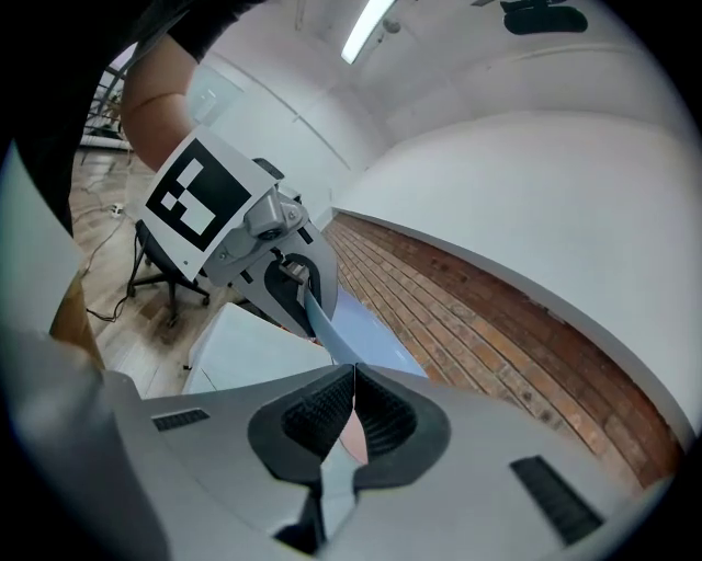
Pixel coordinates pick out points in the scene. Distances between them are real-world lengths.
Q: distance between pixel (267,295) and pixel (224,176)? Use a full sentence. -> Pixel (267,295) and pixel (224,176) sit about 10.9cm from each other.
is pixel (309,335) closer than 12cm to the camera
Yes or no? -> no
How far into the scene is pixel (267,295), counting from the camera? Use a full sentence. -> The camera's distance to pixel (267,295) comes out to 15.2cm.
Estimate the camera's range to pixel (224,176). Use a full sentence. -> From the viewpoint of this photo, pixel (224,176) is 7.9cm away.
Distance of pixel (402,231) from the lens? Use a full sentence. -> The camera is separated from pixel (402,231) by 110.2cm.
Estimate the distance between the camera and pixel (402,194). Use a full sentence. -> The camera is separated from pixel (402,194) by 126.4cm.
